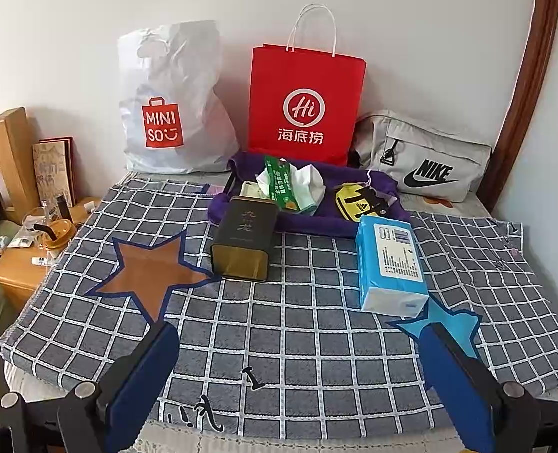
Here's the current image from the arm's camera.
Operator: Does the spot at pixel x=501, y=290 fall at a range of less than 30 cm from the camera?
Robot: no
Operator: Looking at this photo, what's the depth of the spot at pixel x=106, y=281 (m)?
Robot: 0.395 m
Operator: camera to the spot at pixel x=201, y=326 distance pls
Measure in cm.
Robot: 35.9 cm
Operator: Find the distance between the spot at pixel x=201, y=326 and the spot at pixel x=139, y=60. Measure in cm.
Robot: 47.8 cm
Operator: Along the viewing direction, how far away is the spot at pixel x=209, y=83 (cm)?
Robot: 52.0 cm
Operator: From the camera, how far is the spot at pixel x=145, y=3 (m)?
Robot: 0.546 m
